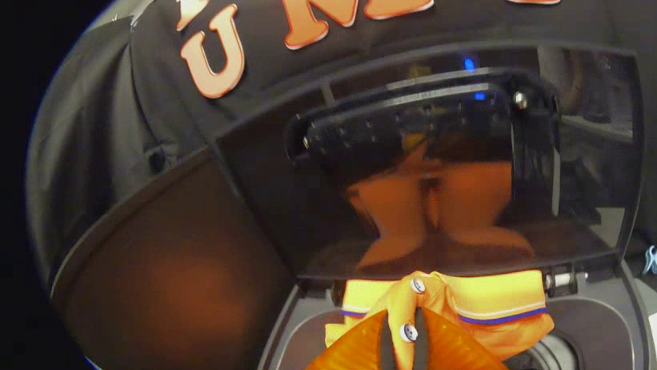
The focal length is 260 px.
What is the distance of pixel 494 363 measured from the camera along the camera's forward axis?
59 millimetres

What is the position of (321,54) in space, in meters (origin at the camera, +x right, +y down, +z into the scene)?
(-0.041, -0.363, 0.570)

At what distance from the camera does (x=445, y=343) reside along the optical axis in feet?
0.270

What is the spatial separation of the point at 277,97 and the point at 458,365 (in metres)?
0.745

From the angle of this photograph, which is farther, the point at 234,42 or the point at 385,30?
the point at 234,42

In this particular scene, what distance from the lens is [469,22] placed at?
0.395 meters

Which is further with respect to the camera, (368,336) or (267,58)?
(267,58)

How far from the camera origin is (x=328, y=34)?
20.97 inches

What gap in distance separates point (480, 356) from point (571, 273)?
15.4 cm

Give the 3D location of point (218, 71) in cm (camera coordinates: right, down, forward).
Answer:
(-38.4, -41.3, 72.5)

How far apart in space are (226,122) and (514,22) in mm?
872

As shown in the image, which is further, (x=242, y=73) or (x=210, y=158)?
(x=242, y=73)

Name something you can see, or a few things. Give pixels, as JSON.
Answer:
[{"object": "tub", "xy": [629, 307]}, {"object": "orange polo shirt", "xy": [481, 311]}, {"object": "washing machine", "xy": [605, 355]}, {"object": "dark brown panel", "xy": [165, 299]}]

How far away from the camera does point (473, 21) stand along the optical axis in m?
0.389

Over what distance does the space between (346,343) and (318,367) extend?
2.1cm

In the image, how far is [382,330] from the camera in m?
0.101

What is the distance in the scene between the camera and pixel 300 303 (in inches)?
10.25

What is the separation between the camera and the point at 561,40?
1.029 feet
